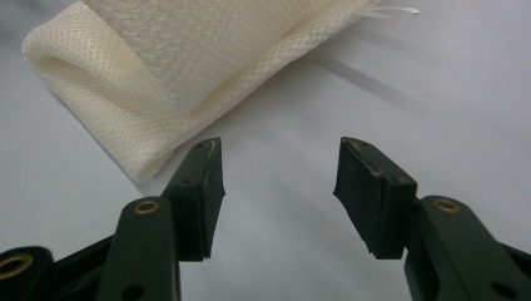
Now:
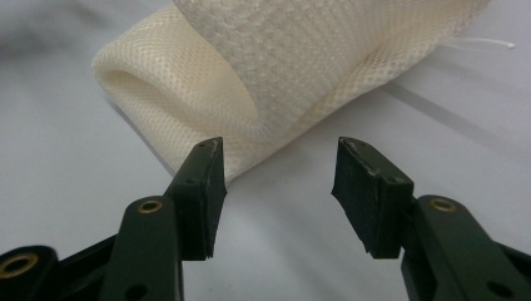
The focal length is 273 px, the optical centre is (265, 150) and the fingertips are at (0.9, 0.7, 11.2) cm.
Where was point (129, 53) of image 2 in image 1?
[54, 36]
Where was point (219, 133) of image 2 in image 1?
[148, 112]
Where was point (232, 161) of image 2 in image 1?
[159, 137]
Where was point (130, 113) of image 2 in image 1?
[67, 99]
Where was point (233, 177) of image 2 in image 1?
[164, 153]
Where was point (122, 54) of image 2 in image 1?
[47, 38]
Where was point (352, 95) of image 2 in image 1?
[273, 67]
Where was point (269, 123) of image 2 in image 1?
[179, 103]
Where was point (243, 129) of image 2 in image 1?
[165, 107]
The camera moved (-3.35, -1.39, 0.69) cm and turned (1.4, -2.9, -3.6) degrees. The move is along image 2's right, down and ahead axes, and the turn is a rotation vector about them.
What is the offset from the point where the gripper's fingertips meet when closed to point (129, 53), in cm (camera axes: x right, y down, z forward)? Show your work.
Same point in image 1: (54, 36)
Lens distortion: small
Without the rotation = (54, 36) rotated by (-1.4, 2.9, 3.6) degrees = (84, 36)
Shift in x = 84 - 129 = -45 px
Pixels from centre = 84 - 265 = -181 px
Depth = (focal length · move right - pixels from centre · move ahead) / shift = (273 · (-3.35) - (-181) · 0.69) / (-45) = (-914.55 - (-124.89)) / (-45) = -789.66 / (-45) = 17.5 cm
Right of the camera = (x - centre x) · depth / focal length = (129 - 265) · 17.5 / 273 = -8.7 cm
Down from the camera = (y - centre y) · depth / focal length = (53 - 150) · 17.5 / 273 = -6.2 cm
Offset = (right, down, depth) - fingertips = (-8.7, -6.2, 17.5) - (0.9, 0.7, 11.2) = (-9.6, -6.9, 6.3) cm
Between the fingers? no
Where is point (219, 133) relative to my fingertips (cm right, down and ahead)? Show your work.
Same point in image 1: (148, 112)
Lens distortion: small
Without the rotation = (148, 112) rotated by (-1.4, 2.9, 3.6) degrees = (167, 113)
Shift in x = 167 - 219 = -52 px
Pixels from centre = 167 - 265 = -98 px
Depth = (focal length · move right - pixels from centre · move ahead) / shift = (273 · (-3.35) - (-98) · 0.69) / (-52) = (-914.55 - (-67.62)) / (-52) = -846.93 / (-52) = 16.3 cm
Right of the camera = (x - centre x) · depth / focal length = (219 - 265) · 16.3 / 273 = -2.7 cm
Down from the camera = (y - centre y) · depth / focal length = (133 - 150) · 16.3 / 273 = -1.0 cm
Offset = (right, down, depth) - fingertips = (-2.7, -1.0, 16.3) - (0.9, 0.7, 11.2) = (-3.6, -1.7, 5.1) cm
Between the fingers? no
